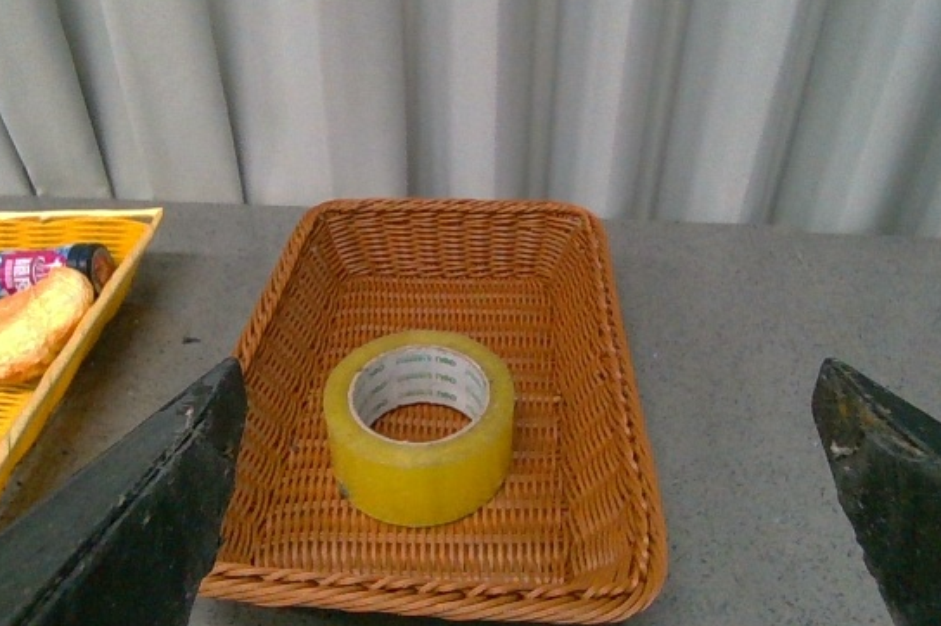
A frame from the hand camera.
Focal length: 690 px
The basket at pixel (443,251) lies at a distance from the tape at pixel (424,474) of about 10.0 inches.
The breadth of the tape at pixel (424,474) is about 4.0 inches.
